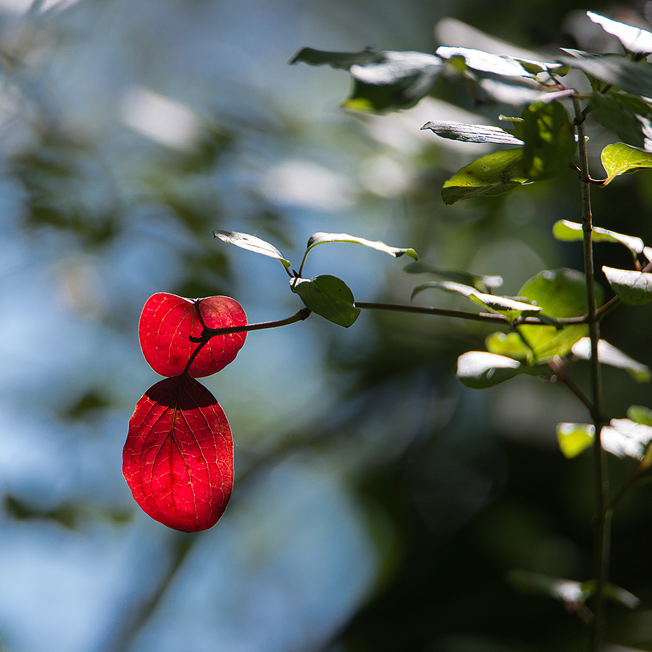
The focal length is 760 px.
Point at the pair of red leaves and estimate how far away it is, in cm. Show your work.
Location: (183, 414)
Opposite edges: (175, 527), (189, 300)
Span in pixels = sqrt((189 - 175)^2 + (527 - 300)^2) = 227 px
Real span: about 8.6 cm
Depth = focal length * real span / span in pixels = 760 * 8.6 / 227 = 28.8 cm
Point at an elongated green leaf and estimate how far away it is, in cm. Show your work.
Location: (499, 62)
Opposite edges: (435, 52), (566, 72)
Span in pixels = sqrt((566 - 435)^2 + (72 - 52)^2) = 133 px
Real span: about 4.3 cm
Depth = focal length * real span / span in pixels = 760 * 4.3 / 133 = 24.6 cm
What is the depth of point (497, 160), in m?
0.260
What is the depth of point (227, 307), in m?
0.293
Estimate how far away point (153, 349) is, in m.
0.297
